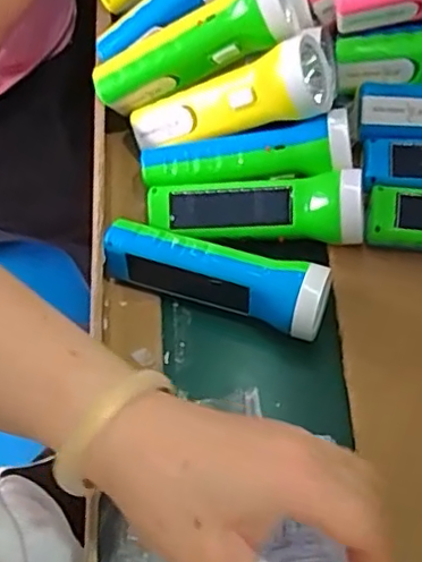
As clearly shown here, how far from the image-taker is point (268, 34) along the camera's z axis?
0.517 metres

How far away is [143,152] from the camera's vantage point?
0.546m

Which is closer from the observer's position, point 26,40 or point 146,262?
point 146,262

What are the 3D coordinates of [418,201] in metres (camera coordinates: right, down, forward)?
(0.154, -0.058, 0.485)

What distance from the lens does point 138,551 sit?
38.2 centimetres

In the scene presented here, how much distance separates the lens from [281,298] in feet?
1.526

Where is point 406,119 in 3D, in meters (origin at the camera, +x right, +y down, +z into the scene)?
(0.151, -0.122, 0.514)

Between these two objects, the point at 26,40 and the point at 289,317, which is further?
the point at 26,40

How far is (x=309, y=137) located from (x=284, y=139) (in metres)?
0.020

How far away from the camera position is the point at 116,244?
19.34 inches

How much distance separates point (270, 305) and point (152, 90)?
205 mm

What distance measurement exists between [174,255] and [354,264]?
13.5 centimetres

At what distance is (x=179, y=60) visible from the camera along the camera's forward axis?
21.23 inches

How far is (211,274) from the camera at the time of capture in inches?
18.73

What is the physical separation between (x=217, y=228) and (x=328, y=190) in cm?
8.8

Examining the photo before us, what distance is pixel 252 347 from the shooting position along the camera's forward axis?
0.496m

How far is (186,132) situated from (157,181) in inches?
2.08

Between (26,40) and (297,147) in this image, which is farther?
(26,40)

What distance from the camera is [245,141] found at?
0.530 meters

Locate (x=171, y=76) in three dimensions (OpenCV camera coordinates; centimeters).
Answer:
(-2.7, -15.5, 54.7)

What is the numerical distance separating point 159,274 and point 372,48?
240 mm
